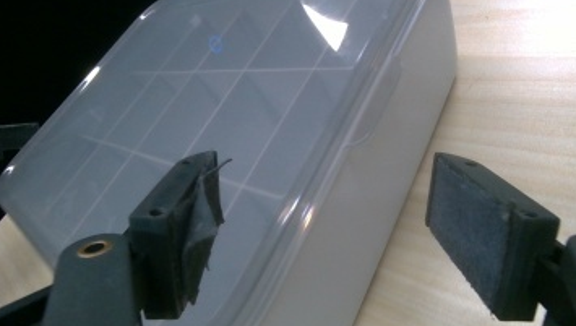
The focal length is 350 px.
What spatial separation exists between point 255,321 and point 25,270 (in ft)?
1.14

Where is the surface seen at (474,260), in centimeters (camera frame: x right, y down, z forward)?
(4.2, 2.2, 8.0)

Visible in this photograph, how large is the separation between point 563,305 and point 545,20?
220mm

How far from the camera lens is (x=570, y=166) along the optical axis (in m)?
0.16

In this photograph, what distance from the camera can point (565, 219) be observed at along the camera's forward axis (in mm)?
152

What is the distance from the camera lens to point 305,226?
0.397ft

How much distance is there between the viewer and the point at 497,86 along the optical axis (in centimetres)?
20.4

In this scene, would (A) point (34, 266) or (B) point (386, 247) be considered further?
(A) point (34, 266)

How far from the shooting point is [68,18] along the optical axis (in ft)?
2.08

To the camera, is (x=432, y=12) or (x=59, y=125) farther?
(x=59, y=125)

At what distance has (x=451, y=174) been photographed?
3.41 inches

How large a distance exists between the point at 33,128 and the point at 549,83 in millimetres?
404

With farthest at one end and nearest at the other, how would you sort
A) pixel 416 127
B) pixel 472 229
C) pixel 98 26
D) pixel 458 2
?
1. pixel 98 26
2. pixel 458 2
3. pixel 416 127
4. pixel 472 229

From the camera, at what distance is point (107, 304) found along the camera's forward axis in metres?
0.05

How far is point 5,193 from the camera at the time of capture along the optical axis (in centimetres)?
27.9

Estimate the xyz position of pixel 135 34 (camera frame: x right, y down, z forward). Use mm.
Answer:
(-161, -136, 368)

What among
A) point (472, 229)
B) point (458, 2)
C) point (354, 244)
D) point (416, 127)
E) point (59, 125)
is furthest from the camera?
point (59, 125)

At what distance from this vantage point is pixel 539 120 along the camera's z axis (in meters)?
0.18

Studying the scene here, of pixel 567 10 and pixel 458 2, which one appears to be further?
pixel 458 2

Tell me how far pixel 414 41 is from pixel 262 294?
0.413ft

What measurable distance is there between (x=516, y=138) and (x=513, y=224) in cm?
14.0

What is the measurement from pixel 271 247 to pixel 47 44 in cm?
71.9

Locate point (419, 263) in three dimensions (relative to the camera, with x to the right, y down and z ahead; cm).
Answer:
(6.4, 4.9, 17.2)
